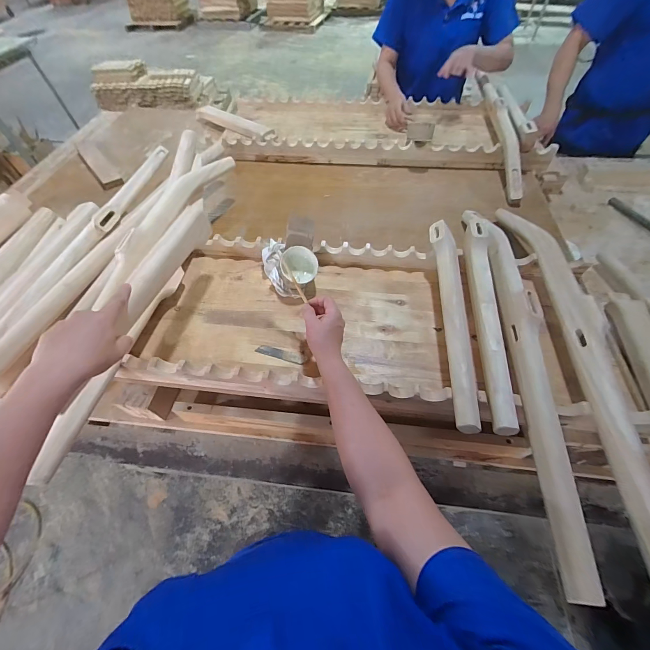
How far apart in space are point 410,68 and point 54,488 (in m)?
2.18

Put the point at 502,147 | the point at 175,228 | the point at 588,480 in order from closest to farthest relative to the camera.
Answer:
1. the point at 175,228
2. the point at 588,480
3. the point at 502,147

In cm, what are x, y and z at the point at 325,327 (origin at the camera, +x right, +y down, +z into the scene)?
(0.0, 0.4, 50.8)

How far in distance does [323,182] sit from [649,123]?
3.780 feet

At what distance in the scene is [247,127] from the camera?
1.09m

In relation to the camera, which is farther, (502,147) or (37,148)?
(37,148)

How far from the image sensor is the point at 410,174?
96.5 cm

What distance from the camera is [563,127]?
1.19 m

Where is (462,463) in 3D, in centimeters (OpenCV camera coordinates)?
(27.5, 27.7, 62.3)

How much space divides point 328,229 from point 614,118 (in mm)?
1119

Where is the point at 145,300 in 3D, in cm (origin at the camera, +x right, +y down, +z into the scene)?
(-27.4, -3.7, 47.7)

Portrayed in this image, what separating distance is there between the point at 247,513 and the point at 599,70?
2029 mm

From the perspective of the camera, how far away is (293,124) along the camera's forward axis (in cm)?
112.4

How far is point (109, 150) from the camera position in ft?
3.37

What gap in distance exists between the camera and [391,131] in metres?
1.08

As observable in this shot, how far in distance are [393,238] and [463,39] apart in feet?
2.71

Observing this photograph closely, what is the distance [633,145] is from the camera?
1.09 m

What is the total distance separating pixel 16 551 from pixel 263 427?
1.30 m

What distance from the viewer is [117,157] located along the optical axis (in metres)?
1.02

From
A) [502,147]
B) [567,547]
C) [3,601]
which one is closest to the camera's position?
[567,547]

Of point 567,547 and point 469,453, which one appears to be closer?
point 567,547

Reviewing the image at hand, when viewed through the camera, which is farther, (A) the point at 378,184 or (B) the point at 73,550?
(B) the point at 73,550

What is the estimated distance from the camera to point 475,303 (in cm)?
56.2
